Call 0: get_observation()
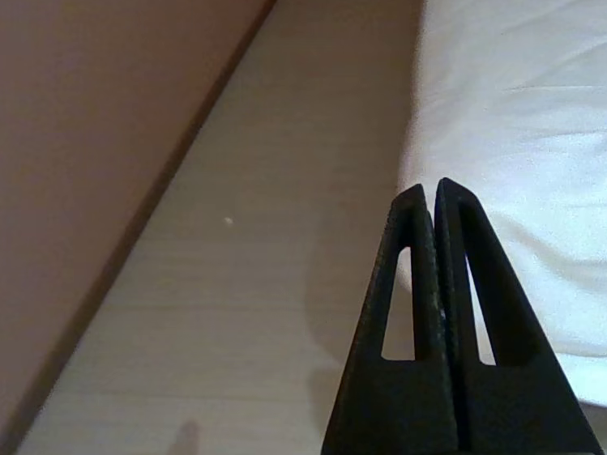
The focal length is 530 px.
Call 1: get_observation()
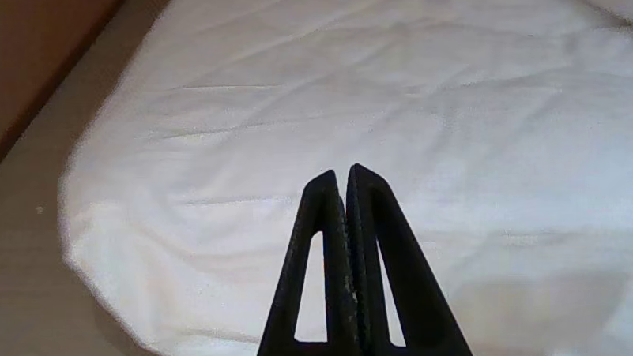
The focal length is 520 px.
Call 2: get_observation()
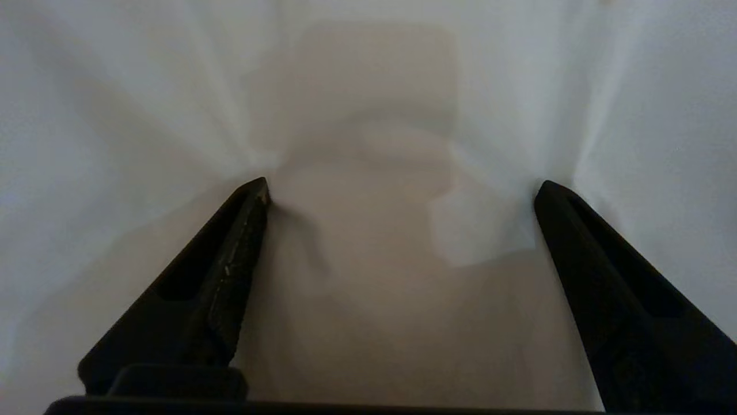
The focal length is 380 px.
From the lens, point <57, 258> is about 0.141 m away.
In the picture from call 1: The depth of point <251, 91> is 0.548 m.
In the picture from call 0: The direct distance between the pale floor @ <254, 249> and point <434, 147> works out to 0.735 m.
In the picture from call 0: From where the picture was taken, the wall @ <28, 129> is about 0.986 m away.
